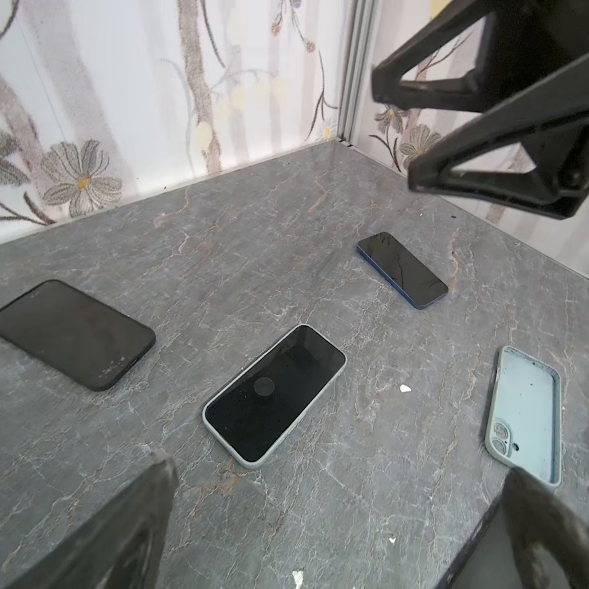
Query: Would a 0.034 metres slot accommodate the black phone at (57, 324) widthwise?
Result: No.
